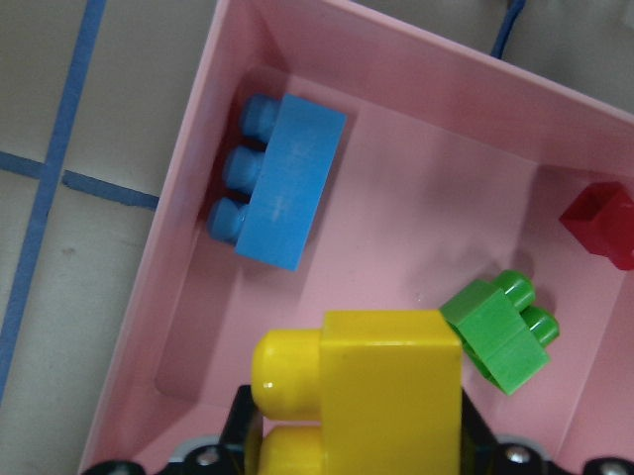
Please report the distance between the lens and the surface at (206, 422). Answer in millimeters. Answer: 287 millimeters
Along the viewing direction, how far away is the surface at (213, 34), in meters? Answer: 0.18 meters
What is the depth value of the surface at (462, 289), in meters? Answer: 0.32 meters
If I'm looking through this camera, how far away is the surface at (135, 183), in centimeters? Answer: 28 centimeters
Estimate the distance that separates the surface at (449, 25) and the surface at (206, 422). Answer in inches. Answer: 12 inches
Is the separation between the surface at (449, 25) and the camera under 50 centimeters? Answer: yes
